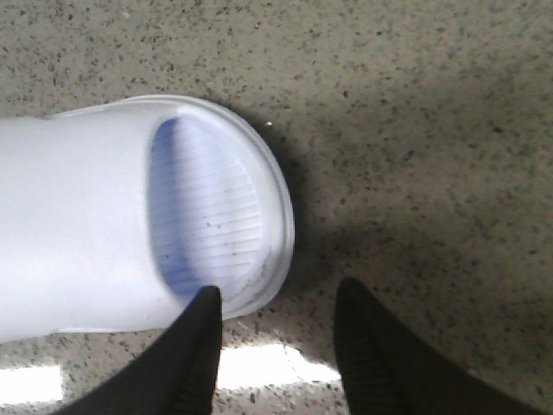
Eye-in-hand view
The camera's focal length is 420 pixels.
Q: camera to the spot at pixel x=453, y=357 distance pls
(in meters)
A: 0.160 m.
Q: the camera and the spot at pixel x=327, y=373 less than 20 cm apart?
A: Yes.
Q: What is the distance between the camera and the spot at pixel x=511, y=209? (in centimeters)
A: 16.3 cm.
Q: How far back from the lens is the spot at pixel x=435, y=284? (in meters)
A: 0.165 m.
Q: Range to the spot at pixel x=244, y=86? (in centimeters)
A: 19.6 cm.
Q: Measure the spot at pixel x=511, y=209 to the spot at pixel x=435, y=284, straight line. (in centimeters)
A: 4.0 cm.
